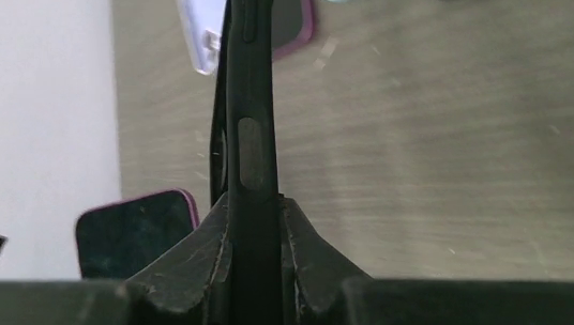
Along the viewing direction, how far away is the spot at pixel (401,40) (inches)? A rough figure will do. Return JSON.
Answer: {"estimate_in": 10}
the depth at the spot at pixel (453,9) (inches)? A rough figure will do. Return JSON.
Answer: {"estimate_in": 9}
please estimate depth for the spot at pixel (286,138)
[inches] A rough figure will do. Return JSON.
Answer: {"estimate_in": 13}
